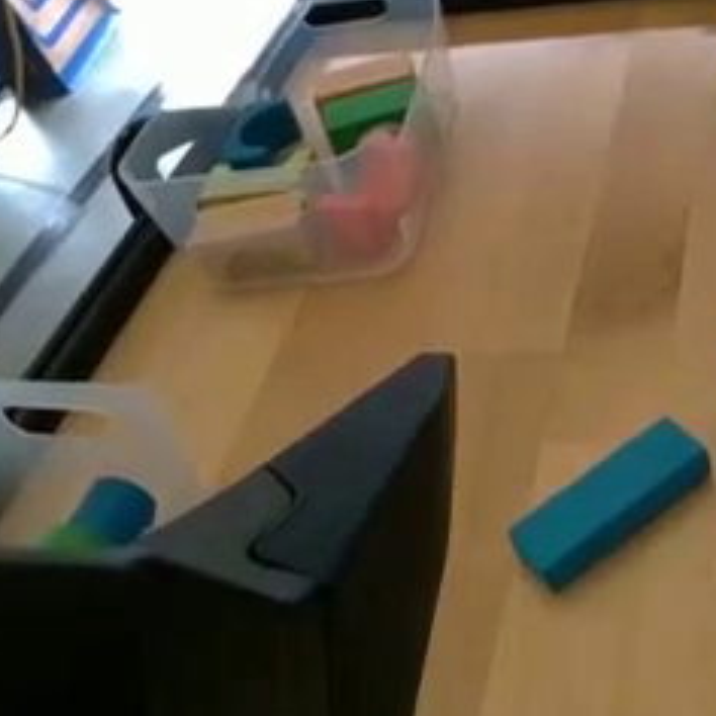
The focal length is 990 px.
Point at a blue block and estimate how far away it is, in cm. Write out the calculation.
Pixel: (608, 502)
Opposite edges: (526, 566), (696, 438)
Size in pixels = √((696 - 526)² + (566 - 438)²) = 213 px
Physical size ≈ 7.8 cm
Depth = focal length × physical size / size in pixels = 990 × 7.8 / 213 = 36.3 cm
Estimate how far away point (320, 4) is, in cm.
72.3
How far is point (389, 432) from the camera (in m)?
0.078
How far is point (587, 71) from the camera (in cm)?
60.1
